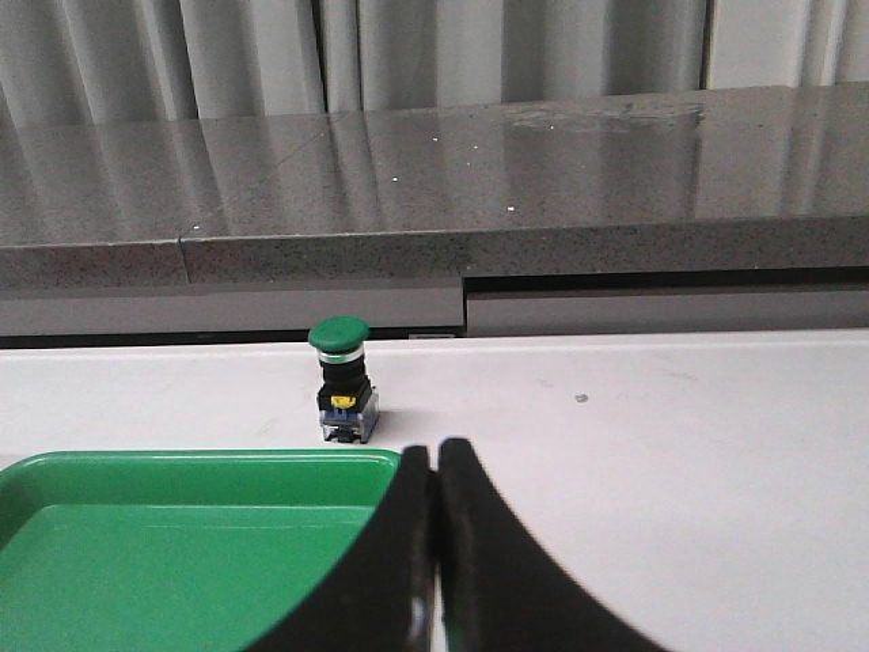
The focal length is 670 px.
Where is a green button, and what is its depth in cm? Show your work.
Pixel: (342, 333)
Opposite edges: (308, 334), (367, 334)
Span in the image = 367 - 308 = 59 px
True span ≈ 3.7 cm
Depth = focal length · true span / span in the image = 670 · 3.7 / 59 = 42.0 cm
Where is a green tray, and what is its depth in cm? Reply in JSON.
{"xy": [133, 550], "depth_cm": 36.6}
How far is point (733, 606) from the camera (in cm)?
31.0
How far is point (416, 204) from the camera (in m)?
0.58
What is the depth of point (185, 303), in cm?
57.0
